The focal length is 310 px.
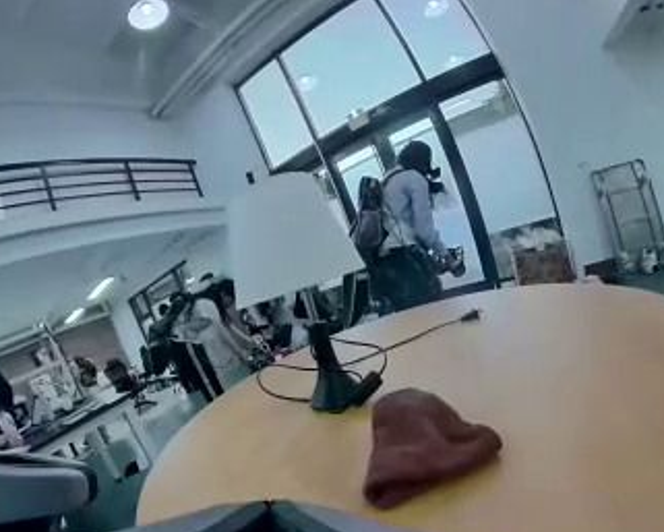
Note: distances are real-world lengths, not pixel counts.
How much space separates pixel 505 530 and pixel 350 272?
334 mm

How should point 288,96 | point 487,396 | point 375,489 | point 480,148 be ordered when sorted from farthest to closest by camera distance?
point 288,96, point 480,148, point 487,396, point 375,489

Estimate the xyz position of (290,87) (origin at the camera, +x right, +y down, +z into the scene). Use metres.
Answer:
(-0.526, -2.657, 4.577)

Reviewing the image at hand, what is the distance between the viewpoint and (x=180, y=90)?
4617 millimetres

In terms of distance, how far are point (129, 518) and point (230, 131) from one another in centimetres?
514.8

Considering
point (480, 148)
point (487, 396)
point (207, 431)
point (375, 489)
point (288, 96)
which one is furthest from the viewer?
point (288, 96)

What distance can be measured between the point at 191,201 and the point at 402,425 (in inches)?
197.50

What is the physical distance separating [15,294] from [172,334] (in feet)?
9.80

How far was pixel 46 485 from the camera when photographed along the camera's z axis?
0.09m

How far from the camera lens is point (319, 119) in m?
4.50

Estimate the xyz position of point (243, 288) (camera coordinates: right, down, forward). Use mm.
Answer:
(-119, 28, 414)

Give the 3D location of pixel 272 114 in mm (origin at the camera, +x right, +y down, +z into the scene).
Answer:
(-847, -2356, 4794)

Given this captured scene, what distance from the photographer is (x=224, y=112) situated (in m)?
4.82

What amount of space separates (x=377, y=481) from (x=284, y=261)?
28.1 centimetres

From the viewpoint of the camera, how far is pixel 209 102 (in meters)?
4.88

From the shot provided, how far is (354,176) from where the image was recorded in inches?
176.11

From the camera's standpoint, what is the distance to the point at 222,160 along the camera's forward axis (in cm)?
497.4

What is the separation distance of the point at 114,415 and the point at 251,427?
3.887 ft

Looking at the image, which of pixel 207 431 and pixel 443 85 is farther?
pixel 443 85

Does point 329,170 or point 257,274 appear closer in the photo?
point 257,274

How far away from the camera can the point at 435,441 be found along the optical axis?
0.26m

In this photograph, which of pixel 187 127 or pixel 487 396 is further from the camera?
pixel 187 127

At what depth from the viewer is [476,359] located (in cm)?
46.6
